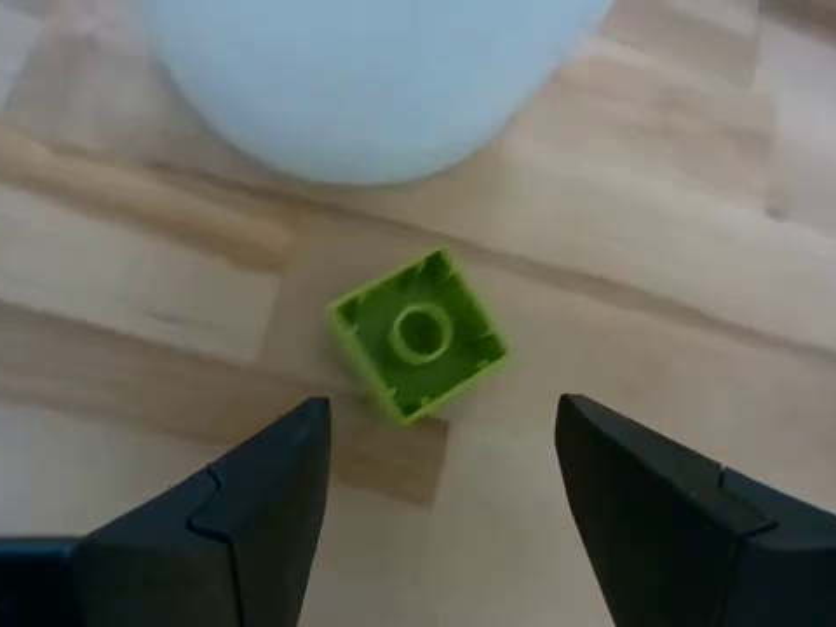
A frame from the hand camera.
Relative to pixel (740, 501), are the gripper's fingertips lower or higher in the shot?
higher
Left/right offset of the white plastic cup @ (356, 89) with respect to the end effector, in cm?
left by 1.8
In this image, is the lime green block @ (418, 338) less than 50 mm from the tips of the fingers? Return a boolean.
true
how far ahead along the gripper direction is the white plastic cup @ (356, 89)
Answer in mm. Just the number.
21
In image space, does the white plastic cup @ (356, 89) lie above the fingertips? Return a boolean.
true
